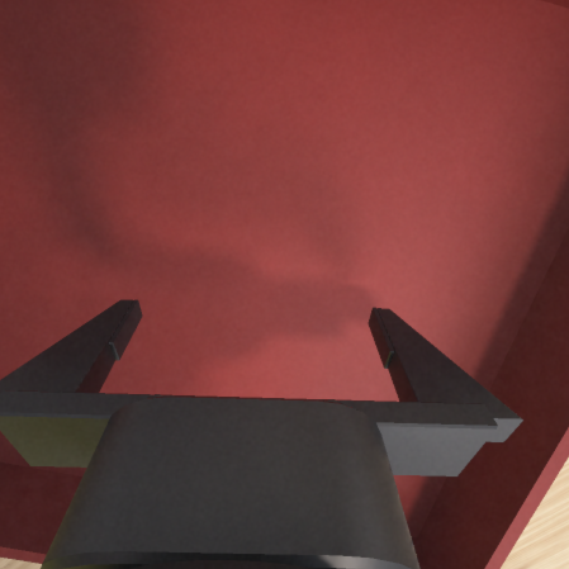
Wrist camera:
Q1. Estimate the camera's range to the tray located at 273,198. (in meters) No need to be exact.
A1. ~0.11 m.

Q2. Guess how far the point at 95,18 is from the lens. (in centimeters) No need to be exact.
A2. ~10 cm.

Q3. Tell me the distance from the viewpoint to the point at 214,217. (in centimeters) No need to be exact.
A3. ~11 cm.

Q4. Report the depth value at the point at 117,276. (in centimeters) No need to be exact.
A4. ~12 cm.

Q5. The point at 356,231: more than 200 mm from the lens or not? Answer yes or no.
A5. No.

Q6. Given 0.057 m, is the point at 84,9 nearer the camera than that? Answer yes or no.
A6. No.

